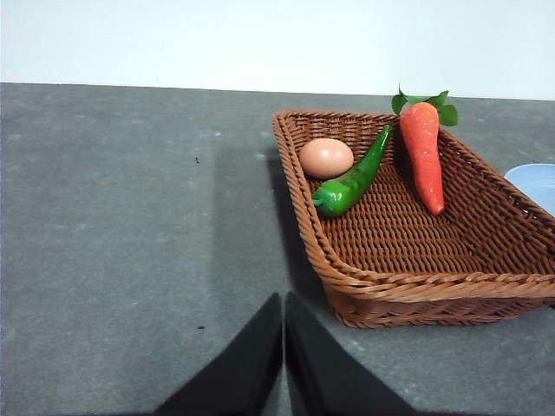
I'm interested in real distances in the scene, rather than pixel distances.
| the spot at 362,380 ↔ the spot at 131,41 distance | 70.0 centimeters |
| viewer distance to the spot at 506,331 | 28.8 centimeters |
| depth at the spot at 149,18 | 63.4 centimeters |
| the spot at 362,380-to-spot at 115,371 depth gap | 15.9 centimeters |
| farther from camera (the spot at 280,265 vs the spot at 131,41) | The spot at 131,41 |
